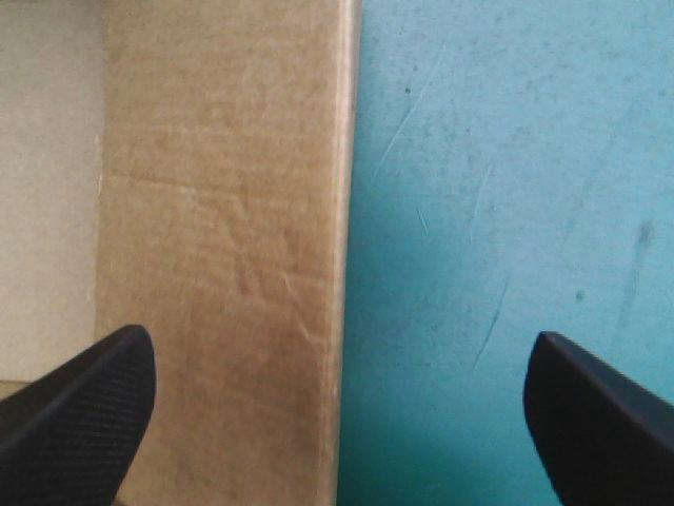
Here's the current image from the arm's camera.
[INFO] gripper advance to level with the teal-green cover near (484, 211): 4.4 inches
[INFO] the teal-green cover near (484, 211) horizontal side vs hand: Right
